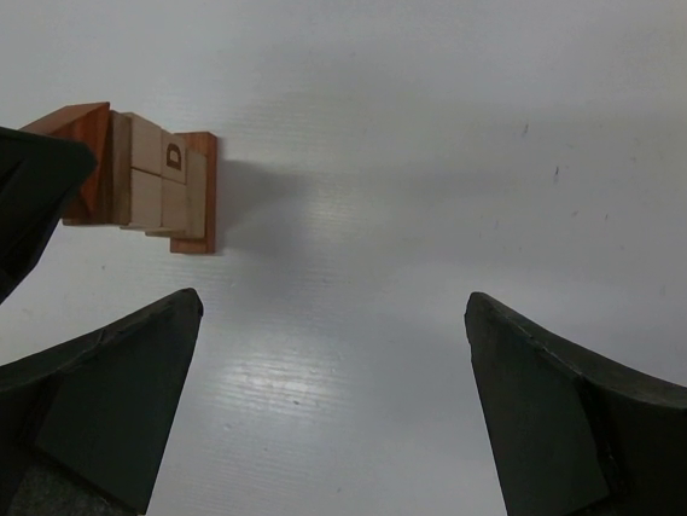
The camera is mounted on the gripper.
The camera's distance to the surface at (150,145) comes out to 27.1 cm.
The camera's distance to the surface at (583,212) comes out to 31.4 cm.
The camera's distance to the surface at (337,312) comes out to 34.2 cm.
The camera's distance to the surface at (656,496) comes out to 6.1 cm.
